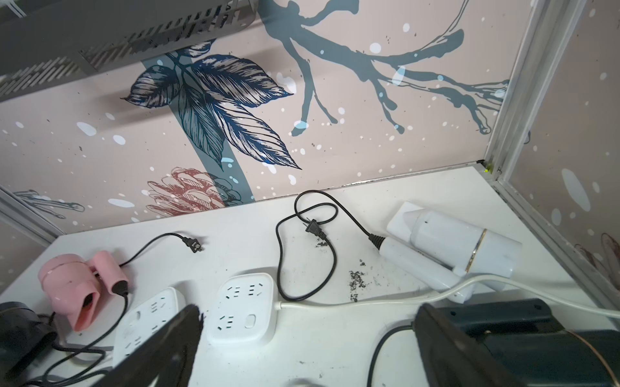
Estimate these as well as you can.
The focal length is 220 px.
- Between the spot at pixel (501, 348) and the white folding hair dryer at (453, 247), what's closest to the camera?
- the spot at pixel (501, 348)
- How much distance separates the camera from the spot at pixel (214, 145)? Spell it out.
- four hundred ninety-four millimetres
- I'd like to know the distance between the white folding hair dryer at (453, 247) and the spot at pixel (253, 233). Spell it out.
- three hundred sixty-four millimetres
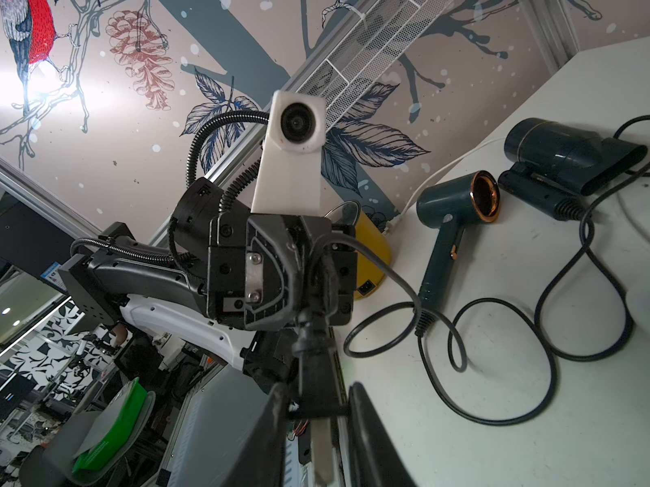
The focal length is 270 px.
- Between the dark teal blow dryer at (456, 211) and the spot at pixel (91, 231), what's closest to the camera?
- the dark teal blow dryer at (456, 211)
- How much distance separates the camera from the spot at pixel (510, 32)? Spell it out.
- five hundred ninety-two millimetres
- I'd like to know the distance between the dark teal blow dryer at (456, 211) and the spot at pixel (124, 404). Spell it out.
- one thousand seven hundred fifty-five millimetres
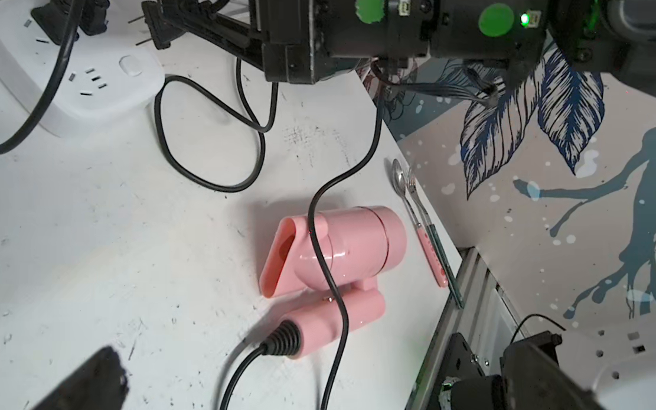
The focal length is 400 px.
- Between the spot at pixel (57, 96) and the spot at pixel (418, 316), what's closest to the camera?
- the spot at pixel (57, 96)
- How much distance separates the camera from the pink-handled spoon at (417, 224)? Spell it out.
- six hundred millimetres
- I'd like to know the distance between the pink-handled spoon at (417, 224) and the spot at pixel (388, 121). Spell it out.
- two hundred thirteen millimetres
